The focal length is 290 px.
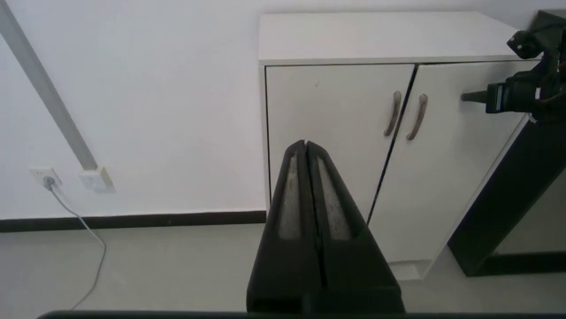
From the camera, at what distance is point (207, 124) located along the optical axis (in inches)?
31.90

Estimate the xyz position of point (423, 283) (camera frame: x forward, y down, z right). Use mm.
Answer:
(948, 392, 467)

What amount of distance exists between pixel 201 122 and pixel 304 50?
1.450 ft

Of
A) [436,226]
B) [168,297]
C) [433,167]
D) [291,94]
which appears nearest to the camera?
[291,94]

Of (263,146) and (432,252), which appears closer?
(263,146)

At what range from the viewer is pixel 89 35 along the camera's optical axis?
25.48 inches

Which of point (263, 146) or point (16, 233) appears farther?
point (16, 233)

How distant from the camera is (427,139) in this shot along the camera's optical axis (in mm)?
546

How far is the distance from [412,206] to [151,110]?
27.64 inches

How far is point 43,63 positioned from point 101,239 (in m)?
0.635

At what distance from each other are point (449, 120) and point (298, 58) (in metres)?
0.303

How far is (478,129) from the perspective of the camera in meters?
0.538

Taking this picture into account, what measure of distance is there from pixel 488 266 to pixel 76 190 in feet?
4.508

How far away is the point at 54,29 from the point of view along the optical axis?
638 mm

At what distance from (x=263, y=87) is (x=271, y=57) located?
0.146ft

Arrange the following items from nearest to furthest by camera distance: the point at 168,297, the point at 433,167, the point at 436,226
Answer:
the point at 433,167 → the point at 436,226 → the point at 168,297

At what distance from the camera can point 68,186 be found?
943 millimetres

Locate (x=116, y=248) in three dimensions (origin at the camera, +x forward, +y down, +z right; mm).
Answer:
(1026, 301, -583)

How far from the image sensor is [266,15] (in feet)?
2.062

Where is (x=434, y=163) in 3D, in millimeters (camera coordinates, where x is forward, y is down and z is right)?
(589, 0, 313)

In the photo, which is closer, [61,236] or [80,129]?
[80,129]

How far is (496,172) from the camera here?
77.2 centimetres

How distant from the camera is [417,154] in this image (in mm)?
570
